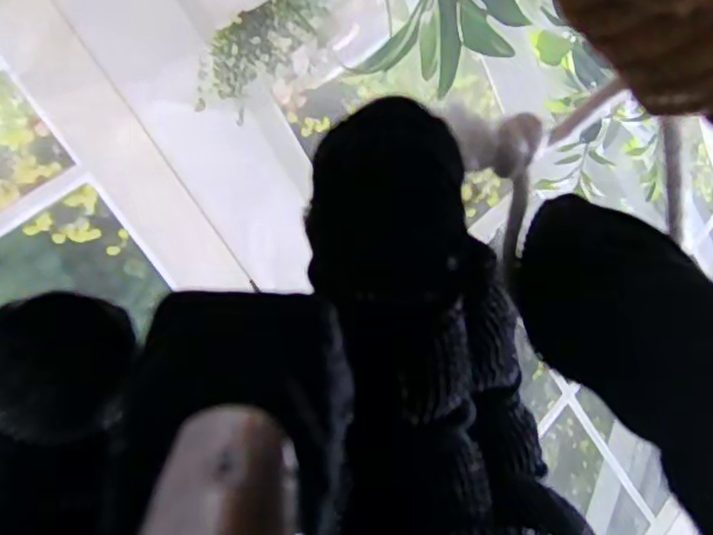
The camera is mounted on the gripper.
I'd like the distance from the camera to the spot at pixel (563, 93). ~57.7 cm.
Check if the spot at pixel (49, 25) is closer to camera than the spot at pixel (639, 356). No.
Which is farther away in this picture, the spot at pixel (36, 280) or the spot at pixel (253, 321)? The spot at pixel (36, 280).
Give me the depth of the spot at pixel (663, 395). ~7.3 cm.
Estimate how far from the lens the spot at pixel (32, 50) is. ~36.3 cm.
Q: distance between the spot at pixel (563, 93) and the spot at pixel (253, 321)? ~57.3 cm.
